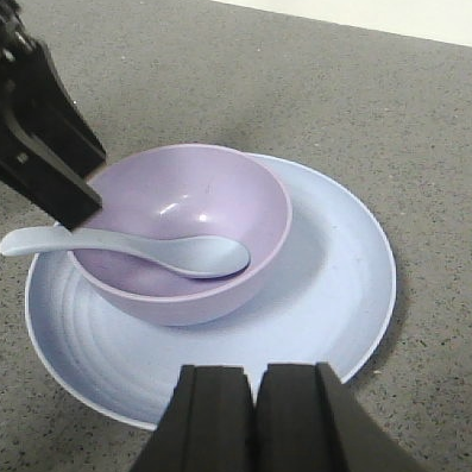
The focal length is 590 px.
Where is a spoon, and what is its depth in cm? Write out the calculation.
Location: (195, 257)
Endpoints: (0, 244), (248, 259)
Span in the image = √((248 - 0)² + (259 - 244)²) = 248 px
Actual span ≈ 14.9 cm
Distance from the camera = focal length · actual span / span in the image = 590 · 14.9 / 248 = 35.4 cm
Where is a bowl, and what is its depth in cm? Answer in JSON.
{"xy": [174, 192], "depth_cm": 40.3}
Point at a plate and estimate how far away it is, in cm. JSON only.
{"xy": [323, 306], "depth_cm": 36.6}
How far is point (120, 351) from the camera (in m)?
0.344
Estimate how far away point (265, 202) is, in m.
0.377
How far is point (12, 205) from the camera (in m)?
0.449
